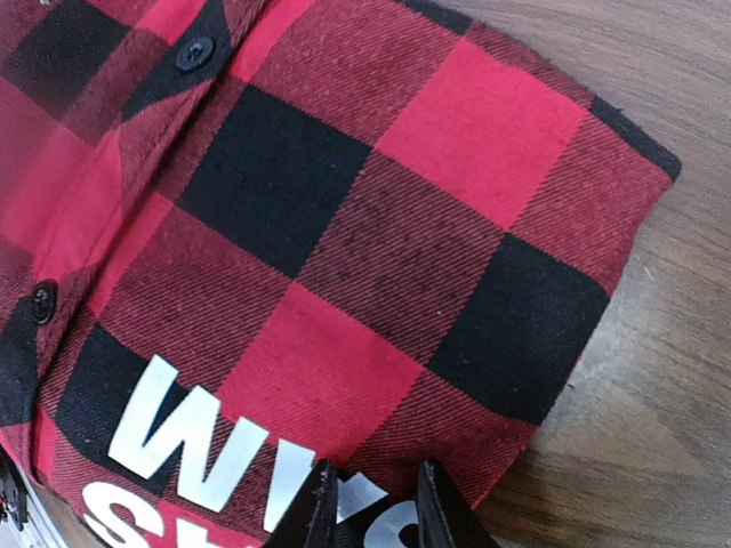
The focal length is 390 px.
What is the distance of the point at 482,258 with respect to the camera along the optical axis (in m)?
0.093

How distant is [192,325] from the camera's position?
97mm

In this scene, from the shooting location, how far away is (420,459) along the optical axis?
0.292 feet

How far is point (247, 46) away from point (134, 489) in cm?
14.7

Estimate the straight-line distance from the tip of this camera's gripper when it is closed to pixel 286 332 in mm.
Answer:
46

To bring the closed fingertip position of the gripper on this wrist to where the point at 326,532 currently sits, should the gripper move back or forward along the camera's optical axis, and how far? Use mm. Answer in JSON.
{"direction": "back", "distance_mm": 20}

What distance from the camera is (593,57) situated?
0.110 metres

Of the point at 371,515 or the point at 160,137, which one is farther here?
the point at 160,137

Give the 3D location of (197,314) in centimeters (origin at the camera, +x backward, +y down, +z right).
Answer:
(-9.7, 1.2, -4.7)

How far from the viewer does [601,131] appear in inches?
3.60

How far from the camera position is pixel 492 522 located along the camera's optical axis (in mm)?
100

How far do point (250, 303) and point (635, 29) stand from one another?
0.167 m

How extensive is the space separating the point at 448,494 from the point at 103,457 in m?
0.102

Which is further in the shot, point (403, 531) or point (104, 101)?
point (104, 101)

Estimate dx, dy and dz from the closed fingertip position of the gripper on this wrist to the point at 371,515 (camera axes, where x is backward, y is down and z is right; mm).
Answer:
(6, 8, -1)

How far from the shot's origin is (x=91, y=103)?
11.9cm

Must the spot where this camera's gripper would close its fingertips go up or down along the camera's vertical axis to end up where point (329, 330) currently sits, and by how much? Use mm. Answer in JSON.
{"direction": "up", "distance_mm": 40}

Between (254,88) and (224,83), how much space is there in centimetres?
1.2

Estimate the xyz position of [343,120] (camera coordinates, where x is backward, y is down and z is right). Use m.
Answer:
(-0.102, -0.042, -0.008)

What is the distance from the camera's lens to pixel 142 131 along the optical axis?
0.110 metres

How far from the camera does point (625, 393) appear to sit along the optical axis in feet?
0.305

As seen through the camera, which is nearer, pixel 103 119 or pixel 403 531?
pixel 403 531

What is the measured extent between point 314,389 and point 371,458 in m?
0.023

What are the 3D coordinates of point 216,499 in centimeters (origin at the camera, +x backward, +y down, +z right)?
(-9.0, 6.4, -4.3)

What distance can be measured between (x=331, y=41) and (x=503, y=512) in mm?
154
